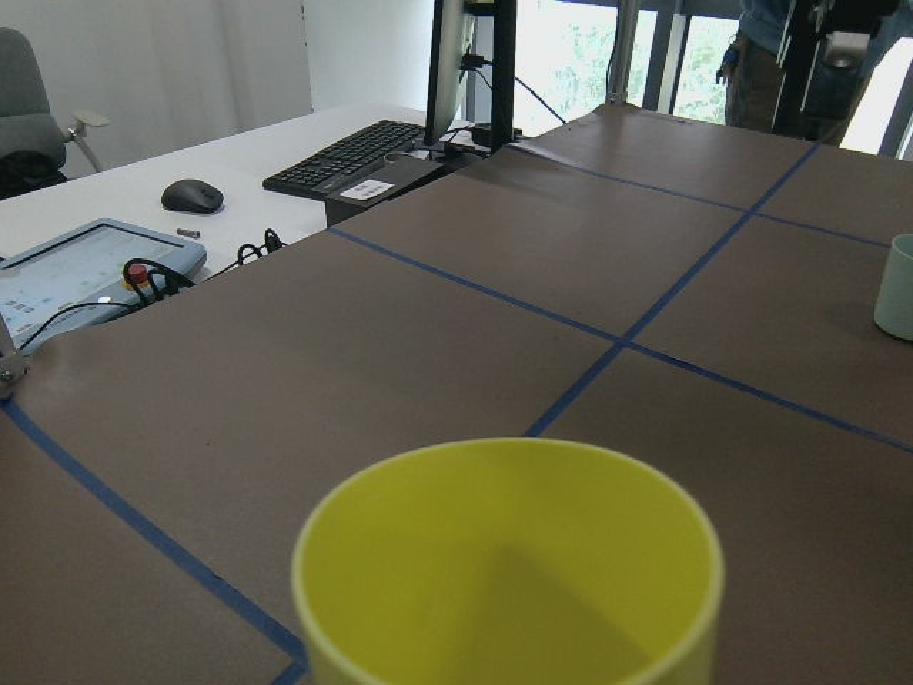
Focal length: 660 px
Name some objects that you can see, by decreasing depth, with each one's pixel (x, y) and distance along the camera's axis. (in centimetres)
gray office chair: [27, 124], 198.8 cm
black keyboard: [363, 151], 131.1 cm
black computer mouse: [194, 196], 109.2 cm
black box: [391, 180], 106.0 cm
black monitor: [454, 20], 96.5 cm
gray tablet device: [84, 264], 88.2 cm
red emergency stop button: [137, 273], 75.9 cm
light green cup: [893, 314], 62.9 cm
yellow cup: [525, 561], 13.4 cm

